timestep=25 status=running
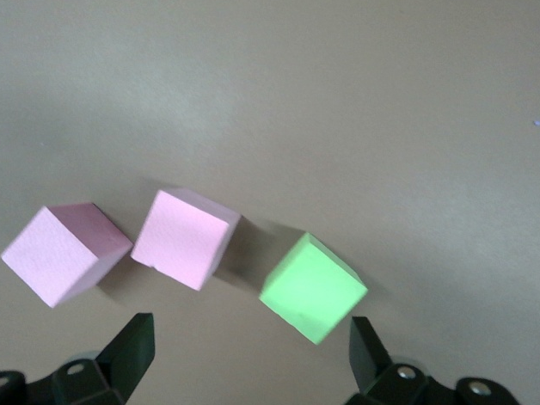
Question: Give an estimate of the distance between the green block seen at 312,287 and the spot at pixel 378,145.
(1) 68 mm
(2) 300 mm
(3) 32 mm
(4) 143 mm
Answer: (4)

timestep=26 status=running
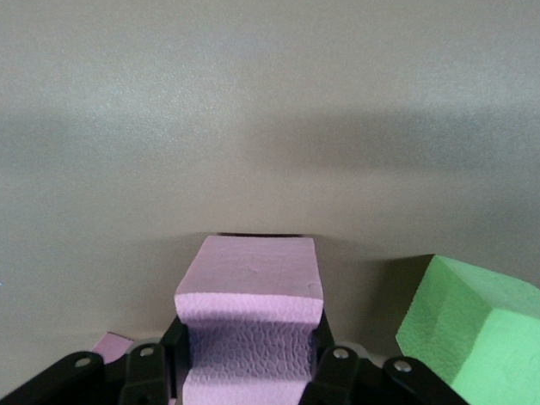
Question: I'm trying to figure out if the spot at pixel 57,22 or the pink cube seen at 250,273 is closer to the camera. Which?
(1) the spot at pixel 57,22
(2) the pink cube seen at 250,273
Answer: (2)

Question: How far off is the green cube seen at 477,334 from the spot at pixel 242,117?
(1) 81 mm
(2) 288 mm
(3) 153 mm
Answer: (3)

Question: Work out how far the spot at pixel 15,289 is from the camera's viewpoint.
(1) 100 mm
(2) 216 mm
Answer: (2)

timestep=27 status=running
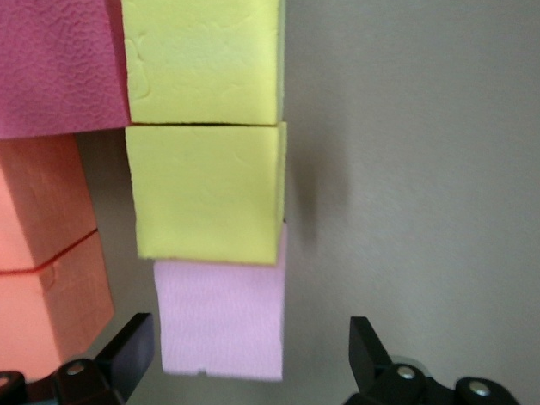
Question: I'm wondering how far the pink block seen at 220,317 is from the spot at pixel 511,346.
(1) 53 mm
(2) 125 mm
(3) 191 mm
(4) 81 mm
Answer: (3)

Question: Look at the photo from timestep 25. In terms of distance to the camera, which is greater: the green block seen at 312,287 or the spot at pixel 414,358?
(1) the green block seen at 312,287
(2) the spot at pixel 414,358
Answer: (2)

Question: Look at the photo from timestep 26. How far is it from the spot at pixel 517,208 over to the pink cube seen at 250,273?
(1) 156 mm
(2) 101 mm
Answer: (1)

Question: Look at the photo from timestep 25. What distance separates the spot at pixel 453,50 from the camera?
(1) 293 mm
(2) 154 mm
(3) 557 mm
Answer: (1)

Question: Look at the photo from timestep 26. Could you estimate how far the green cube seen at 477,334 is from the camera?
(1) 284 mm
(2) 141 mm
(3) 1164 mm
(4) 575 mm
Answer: (2)

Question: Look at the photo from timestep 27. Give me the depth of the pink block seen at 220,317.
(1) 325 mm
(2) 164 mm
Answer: (2)

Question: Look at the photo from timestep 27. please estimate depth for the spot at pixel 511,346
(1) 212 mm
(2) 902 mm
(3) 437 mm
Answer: (1)

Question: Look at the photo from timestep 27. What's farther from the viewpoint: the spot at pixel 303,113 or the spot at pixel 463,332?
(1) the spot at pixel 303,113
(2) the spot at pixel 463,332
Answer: (2)

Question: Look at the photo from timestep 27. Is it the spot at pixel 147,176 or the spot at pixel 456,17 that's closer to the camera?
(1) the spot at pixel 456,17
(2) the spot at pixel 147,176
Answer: (2)

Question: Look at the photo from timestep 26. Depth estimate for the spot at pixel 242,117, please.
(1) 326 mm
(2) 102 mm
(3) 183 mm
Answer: (3)

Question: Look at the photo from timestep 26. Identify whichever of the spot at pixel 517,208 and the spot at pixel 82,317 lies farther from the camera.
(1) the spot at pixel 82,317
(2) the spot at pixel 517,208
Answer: (1)

